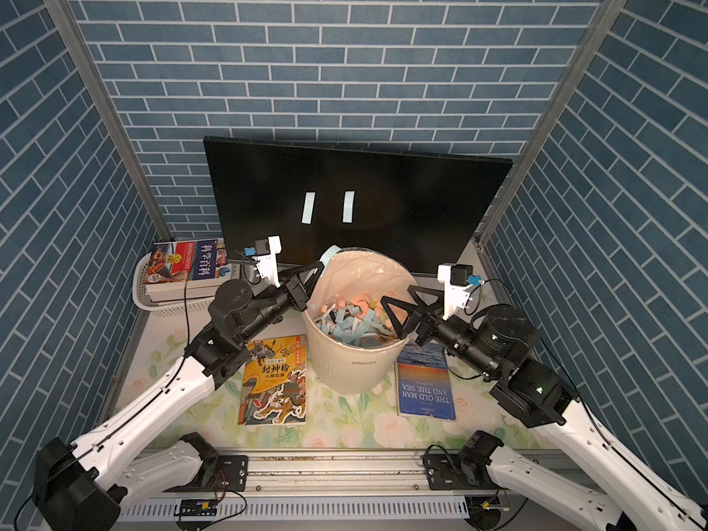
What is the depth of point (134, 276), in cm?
100.8
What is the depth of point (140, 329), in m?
1.039
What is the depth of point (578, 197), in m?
0.828
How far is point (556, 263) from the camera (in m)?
0.898
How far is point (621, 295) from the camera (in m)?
0.713
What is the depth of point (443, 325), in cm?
54.9
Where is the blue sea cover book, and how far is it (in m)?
(423, 389), 0.864 m
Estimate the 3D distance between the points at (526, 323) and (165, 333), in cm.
91.1
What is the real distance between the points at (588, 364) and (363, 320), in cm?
54.7
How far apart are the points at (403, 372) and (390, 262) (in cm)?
32.6
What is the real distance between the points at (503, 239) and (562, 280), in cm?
30.6
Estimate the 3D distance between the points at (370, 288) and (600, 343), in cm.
54.0
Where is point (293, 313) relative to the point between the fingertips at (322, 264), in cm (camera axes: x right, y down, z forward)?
-5.3, 9.0, -3.5
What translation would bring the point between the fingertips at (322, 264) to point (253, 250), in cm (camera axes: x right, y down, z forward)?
-12.2, -2.3, -6.8
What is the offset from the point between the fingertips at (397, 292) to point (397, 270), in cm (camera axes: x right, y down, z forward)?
3.8, -4.1, 14.1
